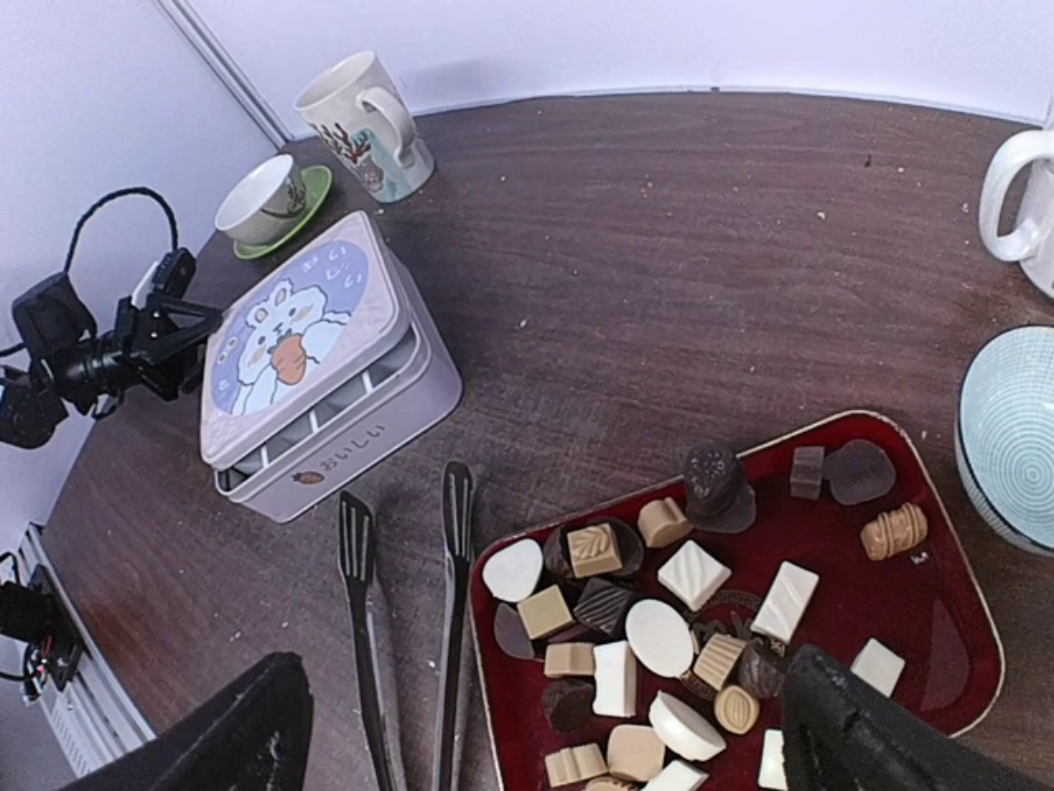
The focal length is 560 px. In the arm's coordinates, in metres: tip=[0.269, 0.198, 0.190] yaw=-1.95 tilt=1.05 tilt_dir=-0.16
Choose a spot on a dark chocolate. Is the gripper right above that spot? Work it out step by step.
Dark chocolate: at (568, 696)
Spot straight below the gripper: (671, 704)
Offset right in the image ≈ -0.046 m
Offset up in the image ≈ 0.007 m
Image right, in the arm's axes = (cos(yaw), sin(yaw)) = (cos(-1.95), sin(-1.95)) = (-0.370, -0.929)
Image up, in the arm's axes = (-sin(yaw), cos(yaw)) = (0.929, -0.370)
Move = offset right * image right + offset up * image up = -0.046 * (-0.370, -0.929) + 0.007 * (0.929, -0.370) = (0.024, 0.040) m
Goal = tip + move = (0.269, 0.198) + (0.024, 0.040) = (0.293, 0.238) m
Distance to move = sqrt(0.024^2 + 0.040^2) = 0.047 m
Lined up (within 0.02 m)? 0.047 >= 0.02, so no
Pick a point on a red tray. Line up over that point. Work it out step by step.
Red tray: at (916, 600)
Spot straight below the gripper: (671, 704)
Offset right in the image ≈ 0.121 m
Offset up in the image ≈ 0.028 m
Image right, in the arm's axes = (cos(yaw), sin(yaw)) = (cos(-1.95), sin(-1.95)) = (-0.370, -0.929)
Image up, in the arm's axes = (-sin(yaw), cos(yaw)) = (0.929, -0.370)
Move = offset right * image right + offset up * image up = 0.121 * (-0.370, -0.929) + 0.028 * (0.929, -0.370) = (-0.019, -0.123) m
Goal = tip + move = (0.269, 0.198) + (-0.019, -0.123) = (0.250, 0.075) m
Distance to move = sqrt((-0.019)^2 + (-0.123)^2) = 0.124 m
Lined up before the move (within 0.02 m)? 0.124 >= 0.02, so no
